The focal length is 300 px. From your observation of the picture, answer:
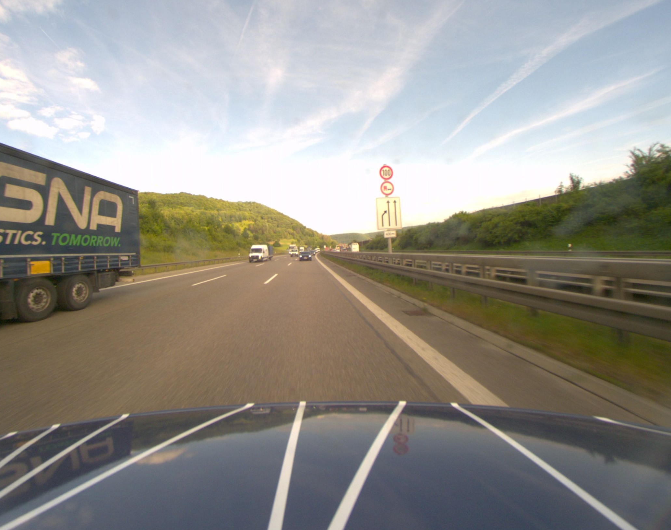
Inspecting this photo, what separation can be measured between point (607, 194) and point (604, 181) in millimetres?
3004

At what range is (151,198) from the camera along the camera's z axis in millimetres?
52234

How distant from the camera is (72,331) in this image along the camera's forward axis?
6.00 m

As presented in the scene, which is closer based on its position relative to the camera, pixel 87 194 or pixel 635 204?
pixel 87 194

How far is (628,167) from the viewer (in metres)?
31.5

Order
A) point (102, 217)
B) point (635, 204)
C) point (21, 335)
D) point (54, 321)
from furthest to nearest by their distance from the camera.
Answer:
point (635, 204) → point (102, 217) → point (54, 321) → point (21, 335)

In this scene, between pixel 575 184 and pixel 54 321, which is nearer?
pixel 54 321

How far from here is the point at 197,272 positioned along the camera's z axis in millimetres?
24015

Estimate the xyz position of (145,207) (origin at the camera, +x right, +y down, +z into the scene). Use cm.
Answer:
(-3685, -1102, 5287)

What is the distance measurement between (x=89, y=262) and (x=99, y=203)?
6.13ft

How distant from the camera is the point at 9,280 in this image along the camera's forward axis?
5.62 m

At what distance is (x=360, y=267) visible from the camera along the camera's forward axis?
20128 millimetres

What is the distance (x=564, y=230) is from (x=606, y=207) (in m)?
4.40

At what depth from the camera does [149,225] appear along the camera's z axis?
43.9 meters

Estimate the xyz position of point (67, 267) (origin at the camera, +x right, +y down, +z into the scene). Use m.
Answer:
(-7.20, 0.07, 7.16)

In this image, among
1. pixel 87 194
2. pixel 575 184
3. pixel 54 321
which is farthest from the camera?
pixel 575 184

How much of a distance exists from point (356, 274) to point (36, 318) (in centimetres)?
1397

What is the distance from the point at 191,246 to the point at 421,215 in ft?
154

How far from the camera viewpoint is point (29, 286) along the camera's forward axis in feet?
20.3

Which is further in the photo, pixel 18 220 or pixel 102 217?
pixel 102 217

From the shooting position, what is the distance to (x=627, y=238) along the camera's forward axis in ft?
88.4

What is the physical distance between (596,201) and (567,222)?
2.85 meters

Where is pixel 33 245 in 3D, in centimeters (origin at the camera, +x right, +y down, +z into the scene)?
(-714, -46, 619)
